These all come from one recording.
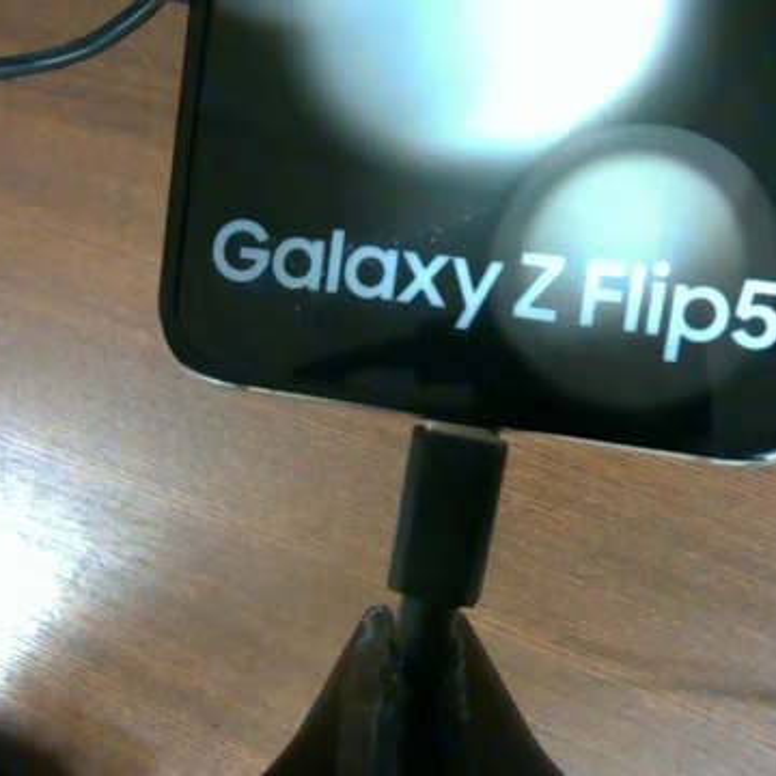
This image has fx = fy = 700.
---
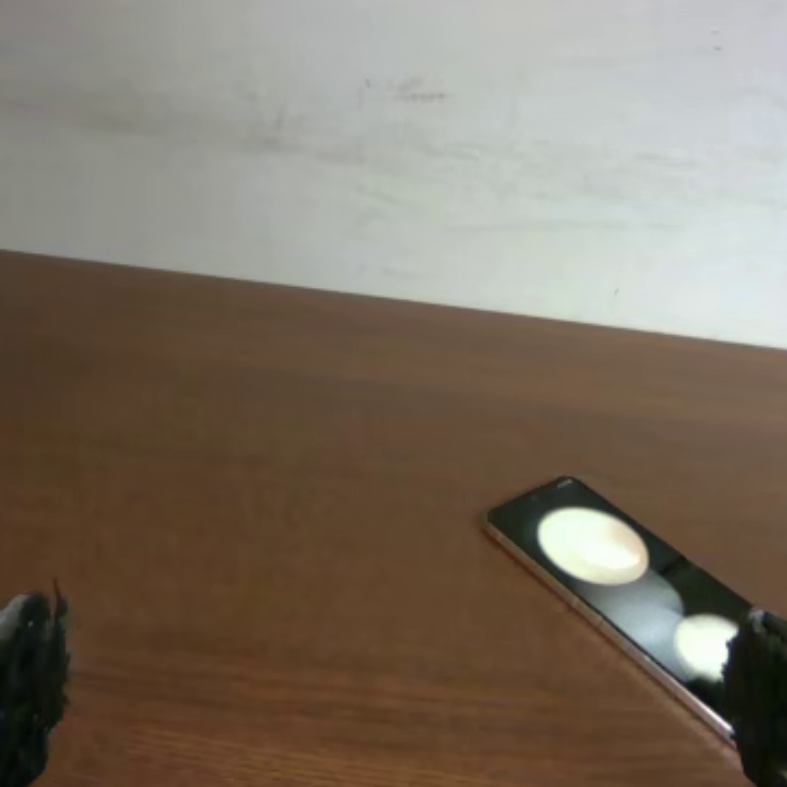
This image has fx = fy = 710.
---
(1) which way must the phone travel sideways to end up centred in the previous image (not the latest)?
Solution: left
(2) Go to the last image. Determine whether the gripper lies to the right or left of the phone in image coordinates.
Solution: left
